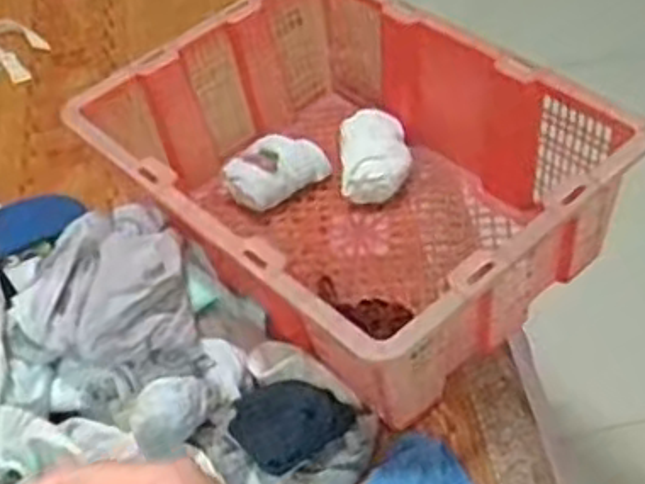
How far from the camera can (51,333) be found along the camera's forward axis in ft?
2.692

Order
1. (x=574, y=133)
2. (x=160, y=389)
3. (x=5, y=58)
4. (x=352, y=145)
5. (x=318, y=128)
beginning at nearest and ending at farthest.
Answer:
(x=160, y=389) < (x=574, y=133) < (x=352, y=145) < (x=318, y=128) < (x=5, y=58)

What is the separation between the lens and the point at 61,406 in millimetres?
850

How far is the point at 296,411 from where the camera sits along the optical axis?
0.756m

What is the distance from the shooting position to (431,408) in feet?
2.686

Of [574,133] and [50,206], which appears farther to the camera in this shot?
[50,206]

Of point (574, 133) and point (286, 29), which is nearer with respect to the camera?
point (574, 133)

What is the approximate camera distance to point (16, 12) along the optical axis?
1341 millimetres

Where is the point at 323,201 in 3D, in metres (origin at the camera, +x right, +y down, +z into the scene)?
(0.001, -0.043, 1.017)

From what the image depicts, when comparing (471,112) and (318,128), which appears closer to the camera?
(471,112)

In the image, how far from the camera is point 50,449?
71.9 cm

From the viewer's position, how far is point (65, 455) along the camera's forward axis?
71.2 centimetres

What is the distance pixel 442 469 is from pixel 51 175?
24.04 inches

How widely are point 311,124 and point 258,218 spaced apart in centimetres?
18.5

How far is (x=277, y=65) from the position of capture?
1.079 metres

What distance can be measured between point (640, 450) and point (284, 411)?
29.17 inches

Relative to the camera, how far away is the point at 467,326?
0.798 meters

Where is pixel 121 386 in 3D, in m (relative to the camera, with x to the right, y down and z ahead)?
(-0.176, 0.127, 0.833)

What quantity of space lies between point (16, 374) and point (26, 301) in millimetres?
67

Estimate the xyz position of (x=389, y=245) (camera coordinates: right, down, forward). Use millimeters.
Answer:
(69, 4, 968)

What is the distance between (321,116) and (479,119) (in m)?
0.255

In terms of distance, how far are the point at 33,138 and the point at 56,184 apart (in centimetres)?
9.3

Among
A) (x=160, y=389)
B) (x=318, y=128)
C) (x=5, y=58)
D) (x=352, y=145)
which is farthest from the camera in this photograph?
(x=5, y=58)
